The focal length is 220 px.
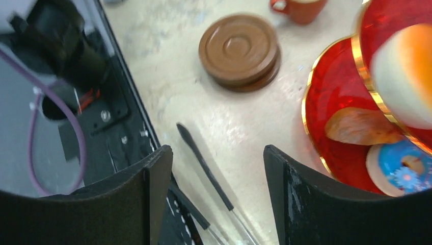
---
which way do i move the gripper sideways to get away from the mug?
left
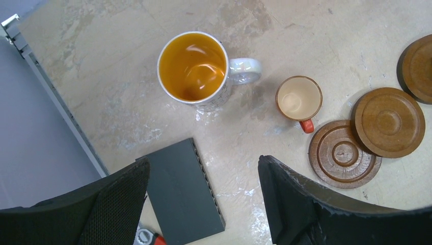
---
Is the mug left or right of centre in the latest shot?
right
